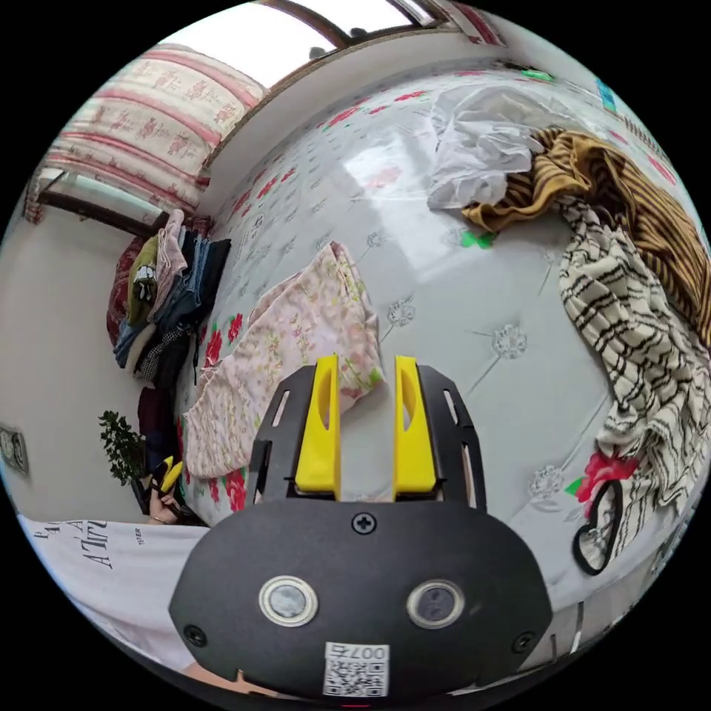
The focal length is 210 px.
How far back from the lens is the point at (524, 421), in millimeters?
189 mm

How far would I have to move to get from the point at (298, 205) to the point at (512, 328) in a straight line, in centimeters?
76.1 cm

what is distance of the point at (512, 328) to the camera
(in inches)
8.5 in

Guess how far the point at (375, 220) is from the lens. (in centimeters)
38.2 cm

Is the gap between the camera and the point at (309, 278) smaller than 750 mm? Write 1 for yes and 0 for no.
1

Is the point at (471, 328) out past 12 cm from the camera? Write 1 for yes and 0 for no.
1

